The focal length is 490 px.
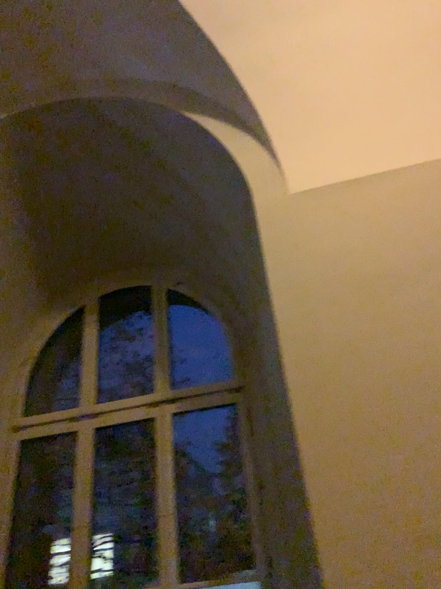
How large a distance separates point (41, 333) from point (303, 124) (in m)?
2.63

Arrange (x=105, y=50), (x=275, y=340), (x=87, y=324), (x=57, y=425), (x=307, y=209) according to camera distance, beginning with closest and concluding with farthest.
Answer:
(x=275, y=340) → (x=307, y=209) → (x=105, y=50) → (x=57, y=425) → (x=87, y=324)

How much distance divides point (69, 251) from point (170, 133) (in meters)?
1.41

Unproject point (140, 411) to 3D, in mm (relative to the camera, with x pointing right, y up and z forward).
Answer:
(-518, -803, 3189)

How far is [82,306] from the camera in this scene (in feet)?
12.3

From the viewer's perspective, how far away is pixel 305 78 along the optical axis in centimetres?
217

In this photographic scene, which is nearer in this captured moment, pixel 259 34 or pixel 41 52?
pixel 259 34

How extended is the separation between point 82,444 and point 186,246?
145cm

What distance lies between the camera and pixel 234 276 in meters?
2.95

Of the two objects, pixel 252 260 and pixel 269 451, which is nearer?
pixel 252 260

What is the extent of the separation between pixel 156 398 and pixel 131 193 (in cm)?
134

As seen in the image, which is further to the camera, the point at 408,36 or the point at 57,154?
the point at 57,154

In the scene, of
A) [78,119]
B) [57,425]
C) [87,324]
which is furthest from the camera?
[87,324]

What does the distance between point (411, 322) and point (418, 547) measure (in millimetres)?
675

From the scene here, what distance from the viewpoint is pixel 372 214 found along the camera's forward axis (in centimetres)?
189

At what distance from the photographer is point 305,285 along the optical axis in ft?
5.91

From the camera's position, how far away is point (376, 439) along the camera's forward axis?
4.83 ft

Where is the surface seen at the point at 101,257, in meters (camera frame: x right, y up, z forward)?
(-0.89, 0.23, 3.69)

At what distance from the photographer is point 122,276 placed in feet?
12.3

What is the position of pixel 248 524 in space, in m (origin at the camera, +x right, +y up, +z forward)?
(0.16, -1.32, 2.73)

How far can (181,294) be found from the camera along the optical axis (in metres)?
3.74

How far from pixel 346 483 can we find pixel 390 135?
1.40 m

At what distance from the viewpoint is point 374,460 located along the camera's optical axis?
1.44 meters
